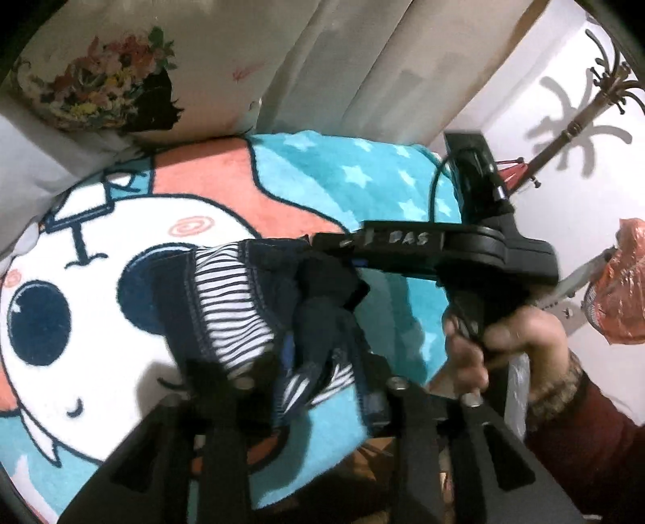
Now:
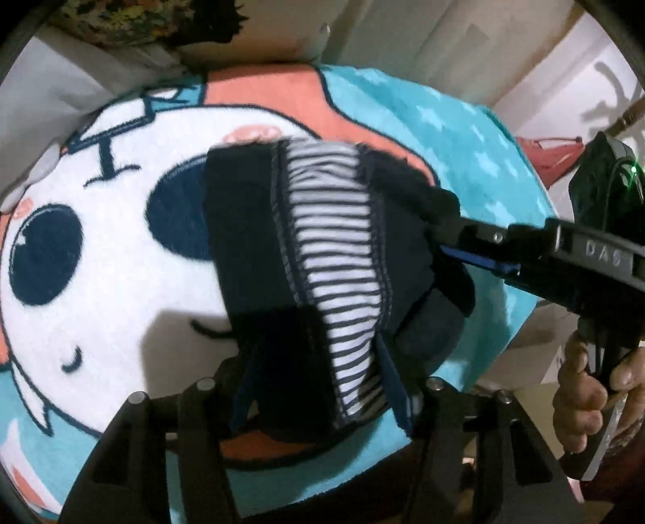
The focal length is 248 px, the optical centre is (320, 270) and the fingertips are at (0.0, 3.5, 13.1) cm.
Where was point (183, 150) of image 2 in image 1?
[139, 243]
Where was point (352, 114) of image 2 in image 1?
[276, 191]
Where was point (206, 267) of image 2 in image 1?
[162, 338]
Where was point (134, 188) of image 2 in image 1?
[105, 274]
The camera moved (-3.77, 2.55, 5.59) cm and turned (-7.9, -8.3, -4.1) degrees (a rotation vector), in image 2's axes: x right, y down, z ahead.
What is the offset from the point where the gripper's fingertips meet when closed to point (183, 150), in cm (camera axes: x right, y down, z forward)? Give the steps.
Match in image 1: (139, 243)
Lens distortion: too large to triangulate
Depth by eye ≈ 15.3 cm
Right of the camera ≈ -10.5 cm
Down from the camera ≈ -9.2 cm
Offset = (right, down, depth) - fingertips = (-10.5, -9.2, 15.3) - (0.0, 3.5, 13.1) = (-10.5, -12.7, 2.2) cm
Would closing now pinch that exact spot? no
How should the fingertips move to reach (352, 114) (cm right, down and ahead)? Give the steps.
Match in image 1: (276, 191)
Lens distortion: too large to triangulate
Depth by eye ≈ 22.0 cm
Right of the camera ≈ 3.3 cm
Down from the camera ≈ -16.3 cm
Offset = (right, down, depth) - fingertips = (3.3, -16.3, 22.0) - (0.0, 3.5, 13.1) = (3.3, -19.8, 8.9) cm
Would closing now pinch that exact spot? no
